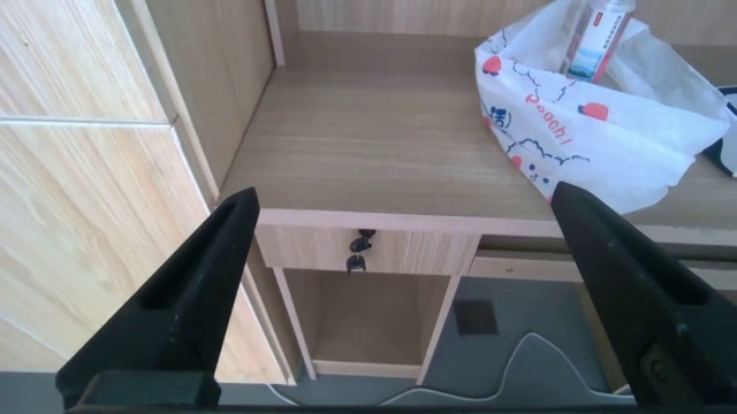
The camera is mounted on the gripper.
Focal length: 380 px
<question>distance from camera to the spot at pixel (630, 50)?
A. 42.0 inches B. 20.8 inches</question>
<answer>B</answer>
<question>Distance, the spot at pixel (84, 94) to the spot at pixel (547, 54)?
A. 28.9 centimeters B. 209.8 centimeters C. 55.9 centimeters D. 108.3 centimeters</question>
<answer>C</answer>
